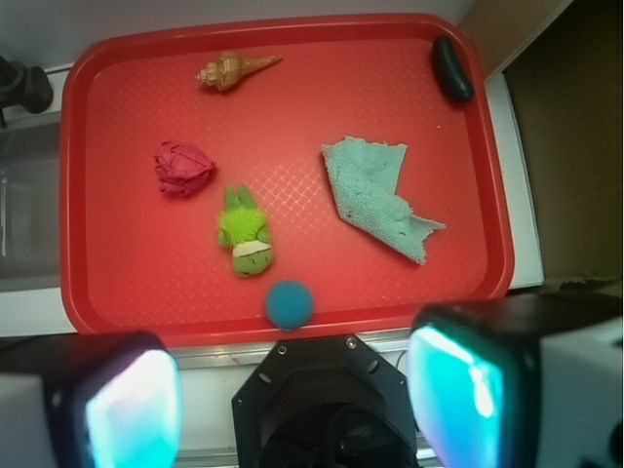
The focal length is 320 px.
Does a 1cm opening suffice to grasp the dark pod across its width? Reply YES or NO.
NO.
Tell me how far into the scene the dark pod sits, measured from the camera. A rough figure will do.
30cm.
Camera distance of the red wad? A rough figure will do.
27cm.
Could you tell me whether the blue ball would fit into a gap 6cm wide? Reply YES or NO.
YES.
From this vantage point, how far off is the green toy? A rough figure will do.
27cm.
What distance separates the dark pod at pixel (452, 69) from the blue cloth at pixel (375, 195)? A rough figure will do.
15cm.
